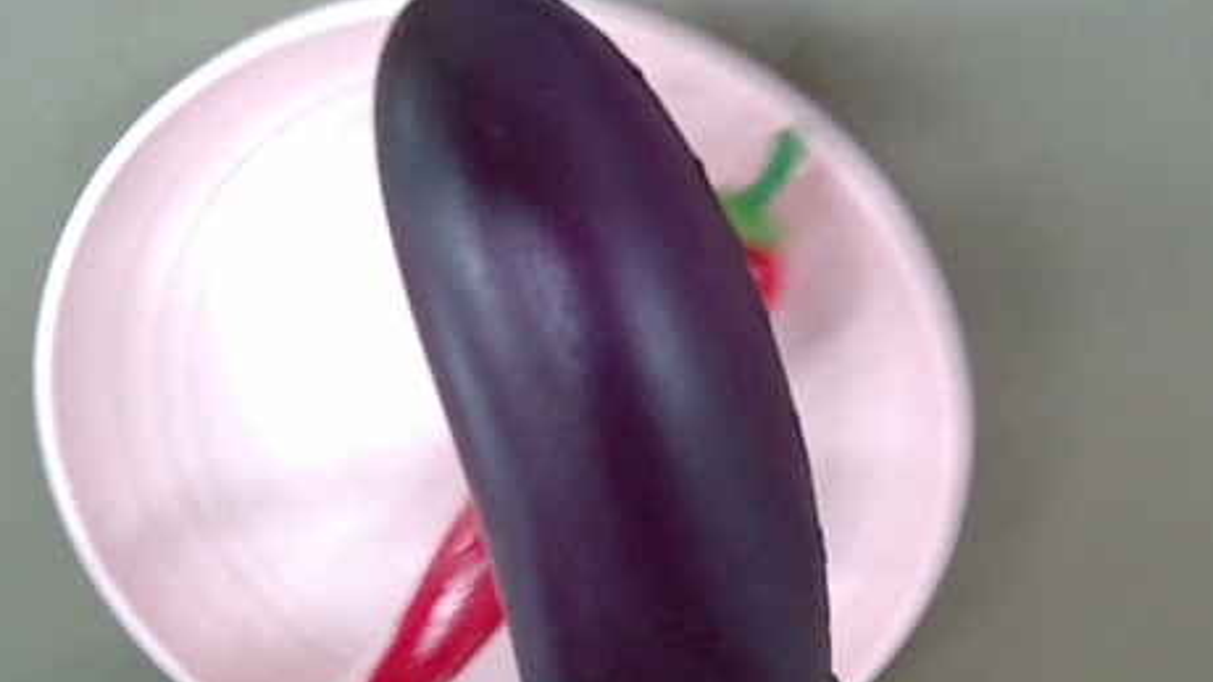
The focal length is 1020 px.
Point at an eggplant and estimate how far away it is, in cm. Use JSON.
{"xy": [593, 325], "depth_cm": 9.3}
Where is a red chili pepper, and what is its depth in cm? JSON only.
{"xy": [451, 614], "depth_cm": 21.0}
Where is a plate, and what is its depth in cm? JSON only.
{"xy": [248, 451], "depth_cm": 23.5}
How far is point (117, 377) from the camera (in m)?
0.217
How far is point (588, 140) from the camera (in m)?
0.095
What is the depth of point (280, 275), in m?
0.222
